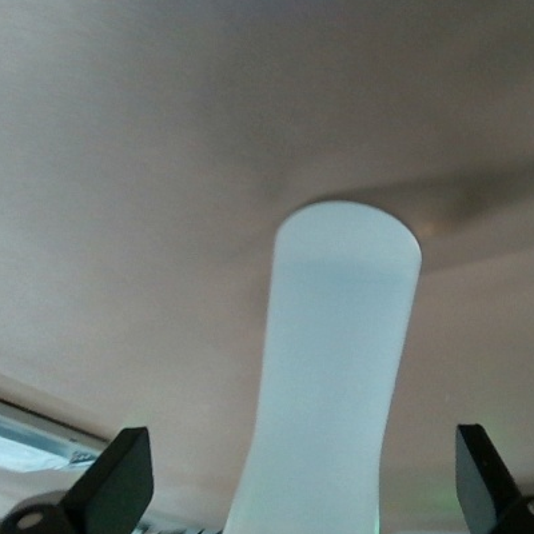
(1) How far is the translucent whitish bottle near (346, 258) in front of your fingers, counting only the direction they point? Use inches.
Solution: About 2.3 in along the axis.
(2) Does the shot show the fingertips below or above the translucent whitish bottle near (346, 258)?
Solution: In the shot, the fingertips are below the translucent whitish bottle near (346, 258).
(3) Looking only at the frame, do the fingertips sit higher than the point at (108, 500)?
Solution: Yes.
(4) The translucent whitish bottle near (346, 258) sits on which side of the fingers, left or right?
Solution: Right for the translucent whitish bottle near (346, 258).
